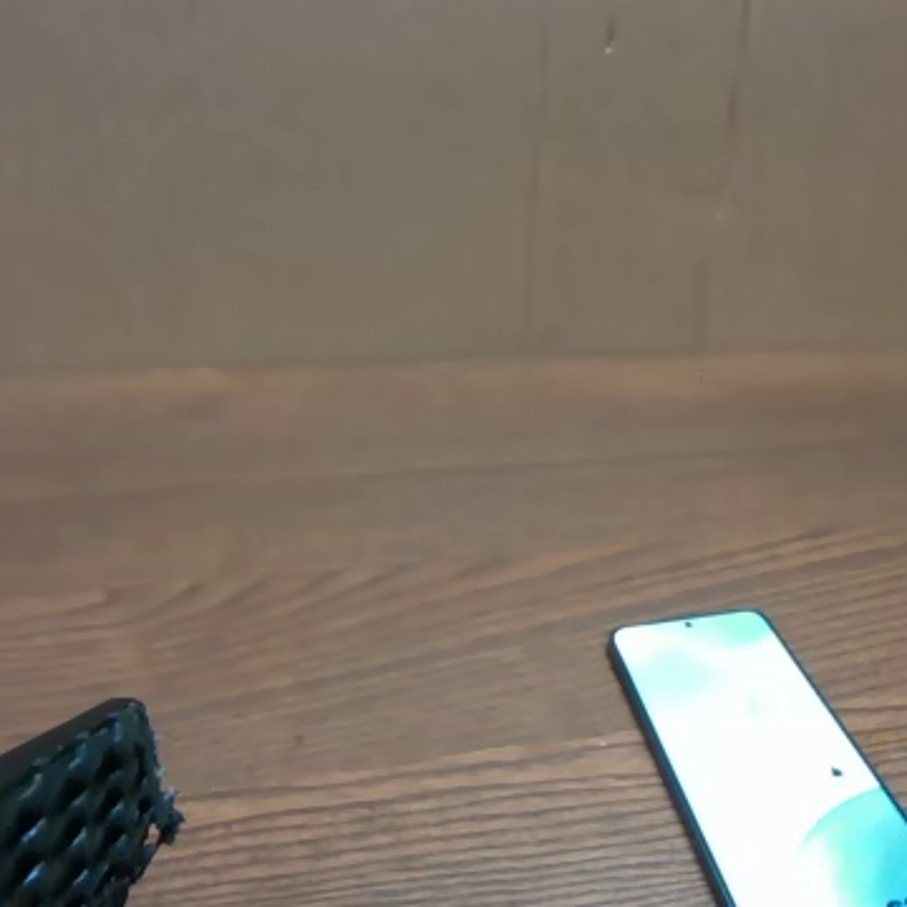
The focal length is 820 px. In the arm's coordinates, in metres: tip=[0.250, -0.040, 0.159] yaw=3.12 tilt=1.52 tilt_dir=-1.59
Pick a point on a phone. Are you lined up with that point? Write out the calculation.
Phone: at (802, 832)
Going straight down, the gripper lands: below the picture
Offset right in the picture ≈ 0.100 m
Offset up in the picture ≈ 0.116 m
Picture right, in the arm's axes = (cos(yaw), sin(yaw)) = (cos(3.12), sin(3.12)) = (-1.000, 0.022)
Picture up, in the arm's axes = (-sin(yaw), cos(yaw)) = (-0.022, -1.000)
Move = offset right * picture right + offset up * picture up = 0.100 * (-1.000, 0.022) + 0.116 * (-0.022, -1.000) = (-0.103, -0.114) m
New position = tip + move = (0.250, -0.040) + (-0.103, -0.114) = (0.147, -0.154) m
Length of the move = sqrt((-0.103)^2 + (-0.114)^2) = 0.154 m
Lined up (within 0.02 m)? 0.154 >= 0.02, so no
